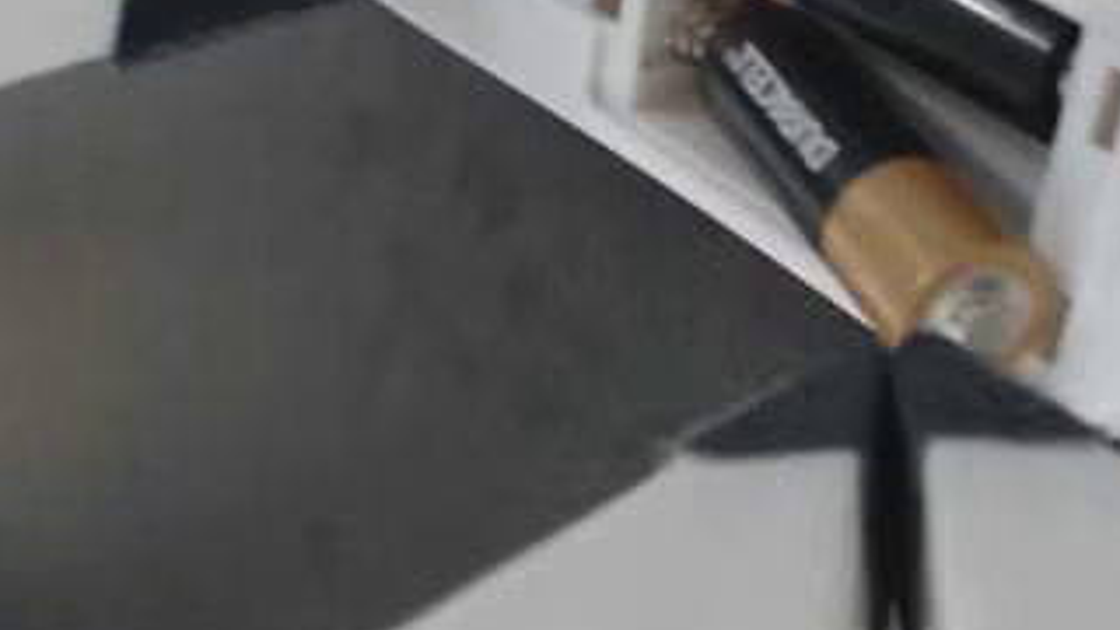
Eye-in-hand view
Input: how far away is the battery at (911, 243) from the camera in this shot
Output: around 7.2 inches
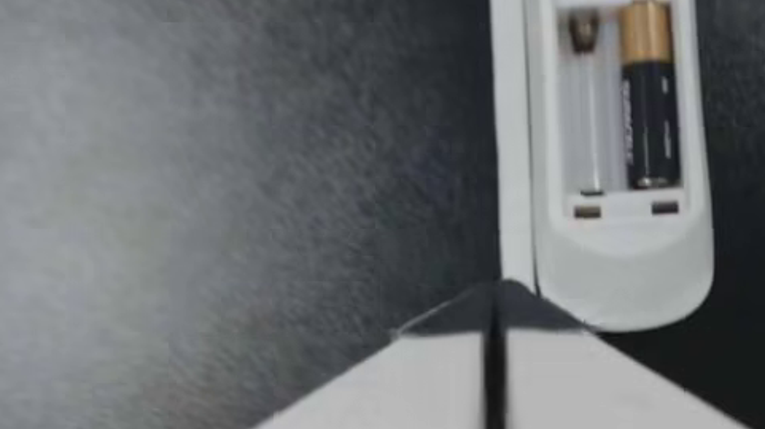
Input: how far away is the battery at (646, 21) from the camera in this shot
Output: around 10.3 inches
